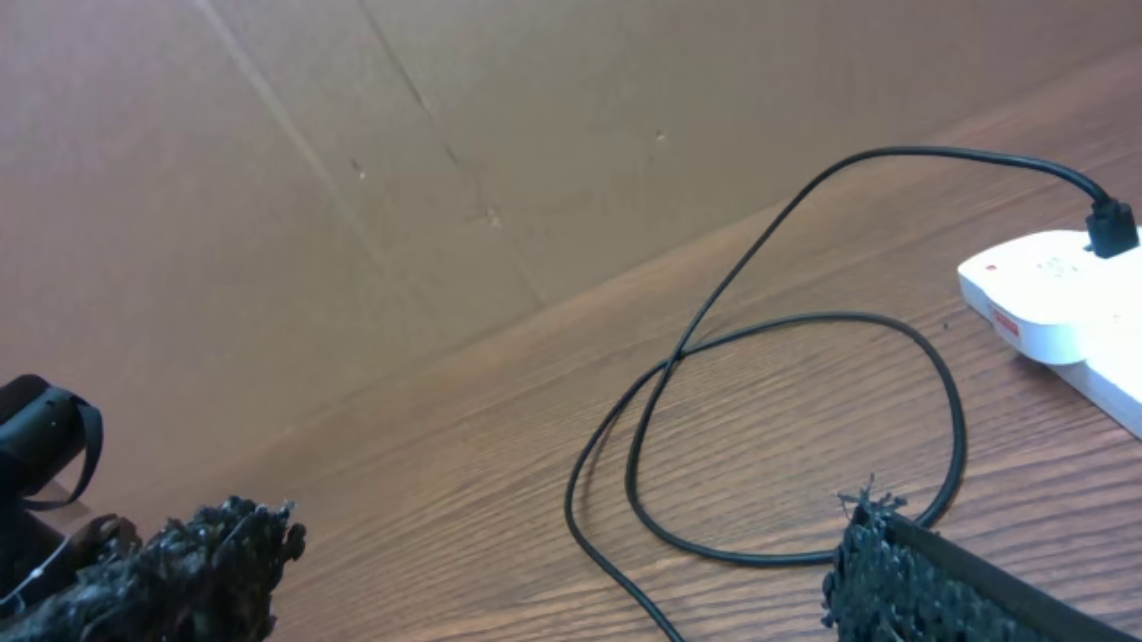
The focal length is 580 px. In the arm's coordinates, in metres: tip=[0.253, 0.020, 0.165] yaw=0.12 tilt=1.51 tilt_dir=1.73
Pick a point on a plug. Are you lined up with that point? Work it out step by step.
Plug: at (1112, 229)
Spot straight below the gripper: below the picture
Offset right in the picture ≈ 0.196 m
Offset up in the picture ≈ 0.162 m
Picture right, in the arm's axes = (cos(yaw), sin(yaw)) = (cos(0.12), sin(0.12)) = (0.993, 0.120)
Picture up, in the arm's axes = (-sin(yaw), cos(yaw)) = (-0.120, 0.993)
Move = offset right × picture right + offset up × picture up = 0.196 × (0.993, 0.120) + 0.162 × (-0.120, 0.993) = (0.175, 0.184) m
Target = tip + move = (0.253, 0.020) + (0.175, 0.184) = (0.428, 0.204) m
Length of the move = √(0.175² + 0.184²) = 0.254 m
Lined up (within 0.02 m)? 0.254 ≥ 0.02, so no
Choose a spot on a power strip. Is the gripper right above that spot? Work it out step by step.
Power strip: at (1057, 296)
Spot straight below the gripper: below the picture
Offset right in the picture ≈ 0.171 m
Offset up in the picture ≈ 0.160 m
Picture right, in the arm's axes = (cos(yaw), sin(yaw)) = (cos(0.12), sin(0.12)) = (0.993, 0.120)
Picture up, in the arm's axes = (-sin(yaw), cos(yaw)) = (-0.120, 0.993)
Move = offset right × picture right + offset up × picture up = 0.171 × (0.993, 0.120) + 0.160 × (-0.120, 0.993) = (0.151, 0.179) m
Target = tip + move = (0.253, 0.020) + (0.151, 0.179) = (0.404, 0.199) m
Length of the move = √(0.151² + 0.179²) = 0.234 m
Lined up (within 0.02 m)? 0.234 ≥ 0.02, so no
